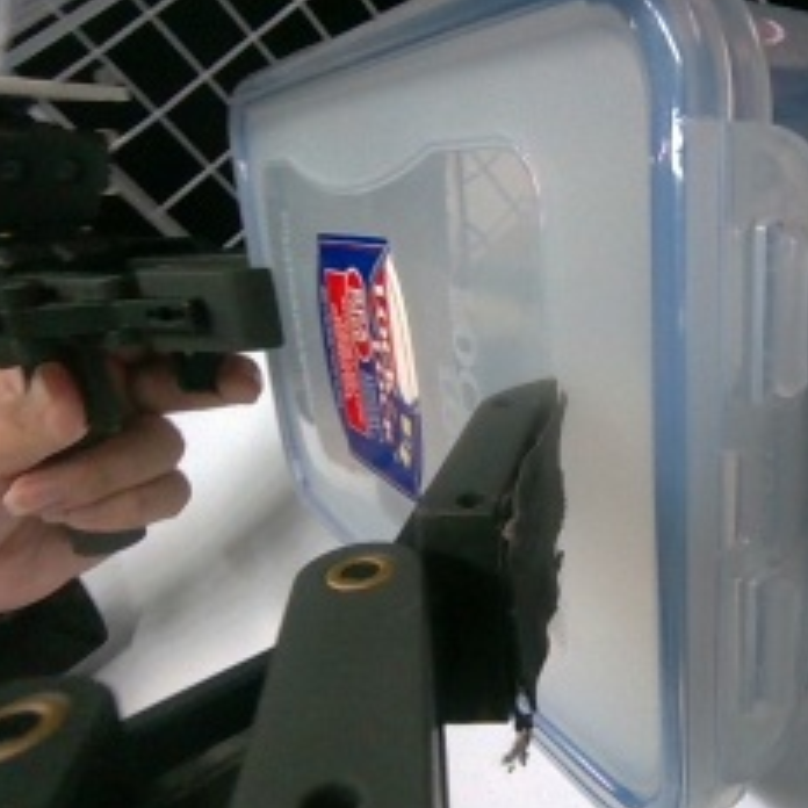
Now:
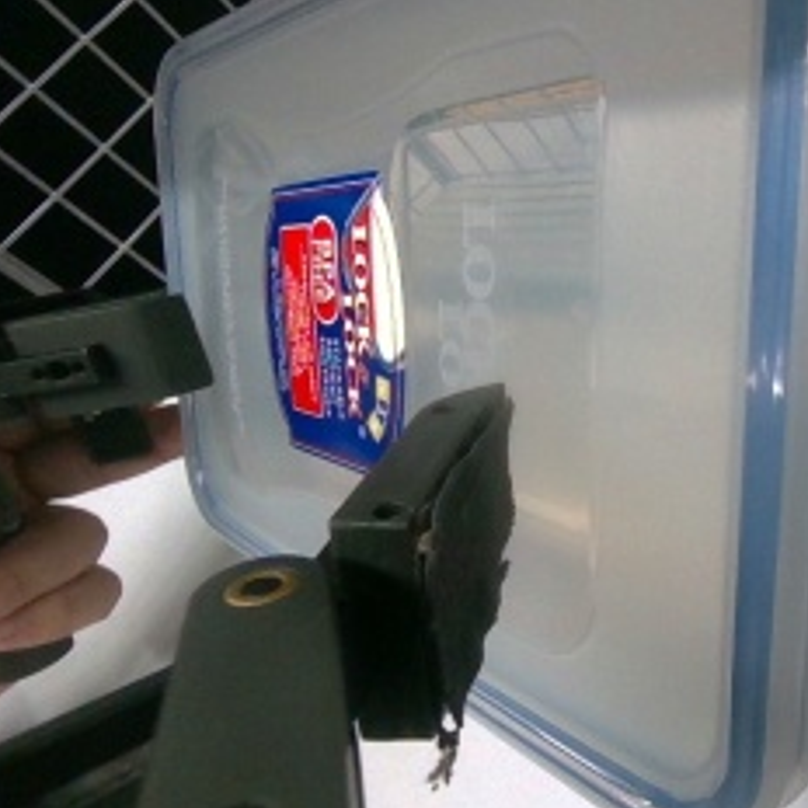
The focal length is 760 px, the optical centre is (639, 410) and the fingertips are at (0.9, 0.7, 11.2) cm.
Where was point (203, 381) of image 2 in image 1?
[273, 342]
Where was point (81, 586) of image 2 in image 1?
[157, 487]
